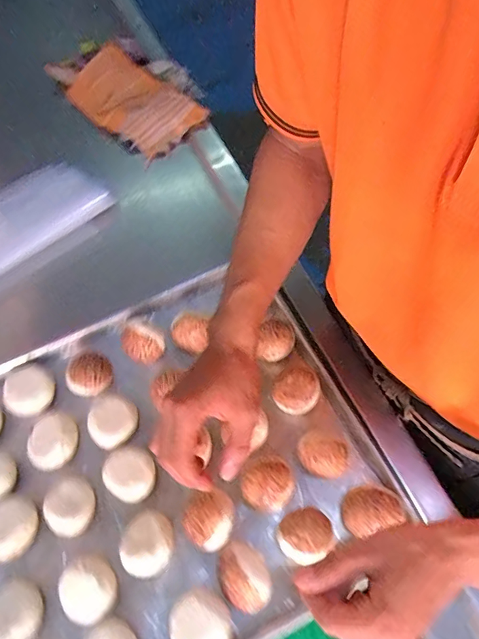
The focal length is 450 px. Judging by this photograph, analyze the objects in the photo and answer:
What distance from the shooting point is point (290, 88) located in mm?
347

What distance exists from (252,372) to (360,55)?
0.243 m

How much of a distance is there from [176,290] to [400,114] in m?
0.406

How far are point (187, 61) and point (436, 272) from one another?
2.383 feet

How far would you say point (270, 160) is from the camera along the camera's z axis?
43.8cm

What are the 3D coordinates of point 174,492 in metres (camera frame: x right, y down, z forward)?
(-0.073, 0.194, 0.501)

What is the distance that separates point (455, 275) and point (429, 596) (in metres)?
0.224

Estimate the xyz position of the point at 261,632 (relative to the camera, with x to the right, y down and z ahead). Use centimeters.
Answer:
(2.1, 29.3, 41.9)

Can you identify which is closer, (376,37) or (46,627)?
(376,37)

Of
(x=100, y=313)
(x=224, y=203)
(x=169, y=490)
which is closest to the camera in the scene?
(x=169, y=490)

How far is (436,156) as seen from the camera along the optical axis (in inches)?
10.43

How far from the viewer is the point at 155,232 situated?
798 millimetres

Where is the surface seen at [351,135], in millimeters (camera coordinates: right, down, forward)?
(76, -125, 305)

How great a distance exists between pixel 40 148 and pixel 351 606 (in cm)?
108.9

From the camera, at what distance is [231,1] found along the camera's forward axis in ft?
2.685

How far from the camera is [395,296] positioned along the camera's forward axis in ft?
1.192

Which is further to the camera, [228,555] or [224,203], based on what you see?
[224,203]

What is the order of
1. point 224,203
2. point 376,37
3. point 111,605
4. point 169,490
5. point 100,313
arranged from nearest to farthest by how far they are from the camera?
point 376,37, point 111,605, point 169,490, point 100,313, point 224,203

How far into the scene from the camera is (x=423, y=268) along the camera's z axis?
0.320 metres

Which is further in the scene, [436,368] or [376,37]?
[436,368]

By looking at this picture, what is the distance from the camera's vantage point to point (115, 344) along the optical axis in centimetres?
59.4

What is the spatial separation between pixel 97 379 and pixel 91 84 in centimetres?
63.3

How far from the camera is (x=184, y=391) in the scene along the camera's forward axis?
376mm
